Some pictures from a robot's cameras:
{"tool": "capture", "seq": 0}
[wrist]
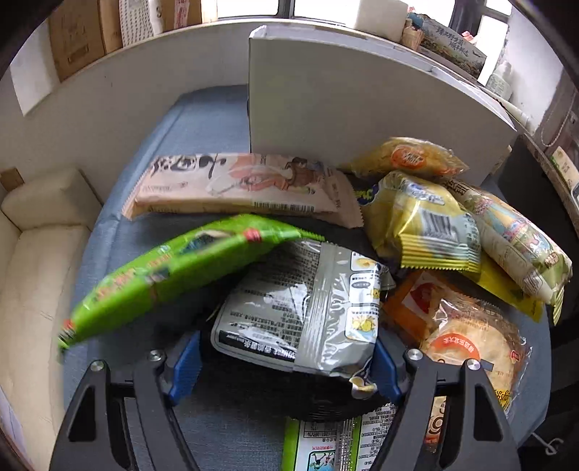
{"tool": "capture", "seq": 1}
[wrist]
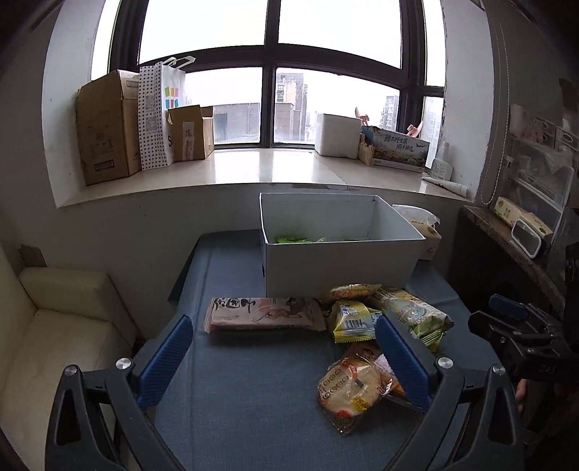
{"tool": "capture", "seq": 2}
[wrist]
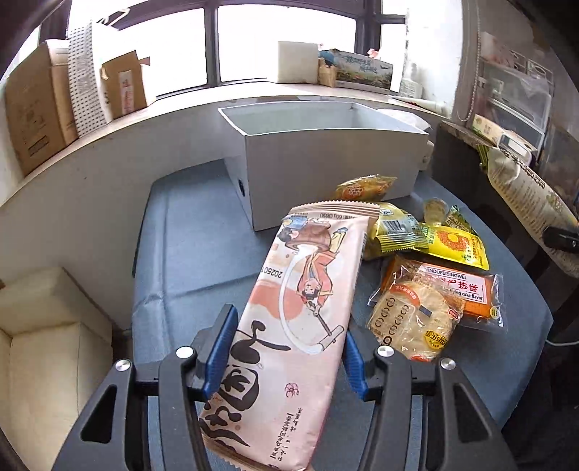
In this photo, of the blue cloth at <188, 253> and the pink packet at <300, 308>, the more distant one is the blue cloth.
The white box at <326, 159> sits 23.4 cm from the camera.
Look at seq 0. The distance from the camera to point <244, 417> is 10.1 cm.
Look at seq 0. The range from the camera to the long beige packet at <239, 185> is 15.3 cm.
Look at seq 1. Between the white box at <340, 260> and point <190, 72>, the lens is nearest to the white box at <340, 260>.
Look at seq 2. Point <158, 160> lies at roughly 36.5 cm from the camera.
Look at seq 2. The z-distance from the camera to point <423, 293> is 16.8 cm.
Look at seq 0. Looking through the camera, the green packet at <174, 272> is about 9.1 cm away.
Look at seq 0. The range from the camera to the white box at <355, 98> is 13.2 cm.
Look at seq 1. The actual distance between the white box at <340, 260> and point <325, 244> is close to 4.4 cm.
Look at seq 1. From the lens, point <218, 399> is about 22.9 cm away.
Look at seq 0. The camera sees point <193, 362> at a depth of 8.0 cm.
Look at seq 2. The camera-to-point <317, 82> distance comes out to 66.7 cm.
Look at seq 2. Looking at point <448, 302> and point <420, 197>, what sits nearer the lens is point <448, 302>.
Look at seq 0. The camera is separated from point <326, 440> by 9.1 cm.
